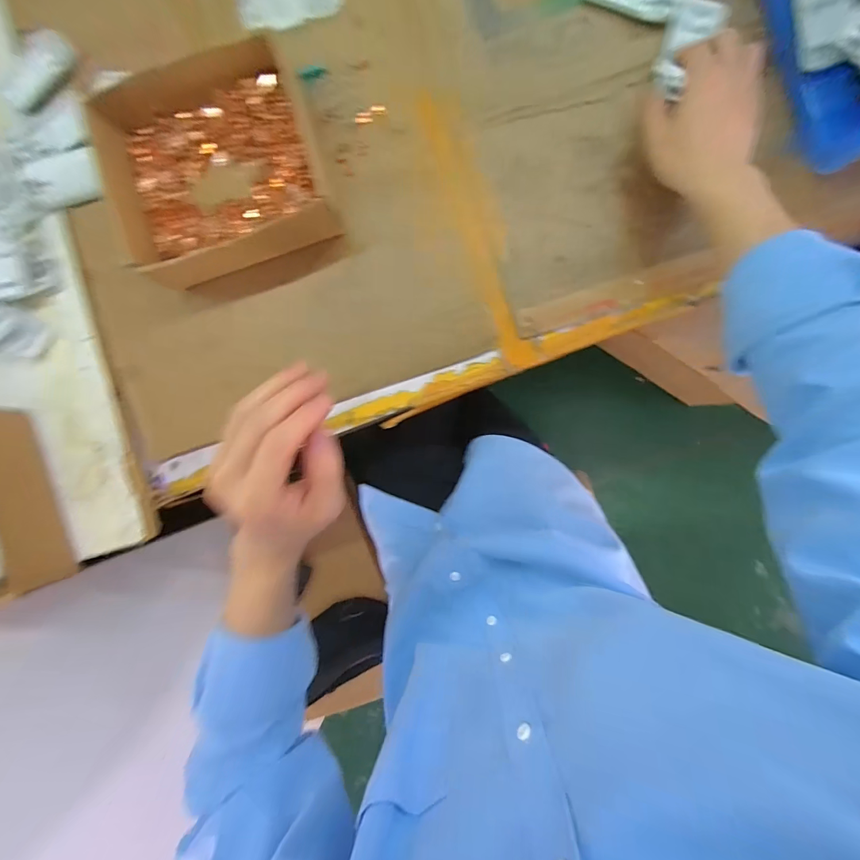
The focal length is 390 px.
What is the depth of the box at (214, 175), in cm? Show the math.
Opposite edges: (172, 61), (245, 270)
Actual size ≈ 23.6 cm
Size in pixels = √((245 − 172)² + (270 − 61)²) = 221 px
Depth = focal length × actual size ÷ size in pixels = 390 × 23.6 ÷ 221 = 41.6 cm
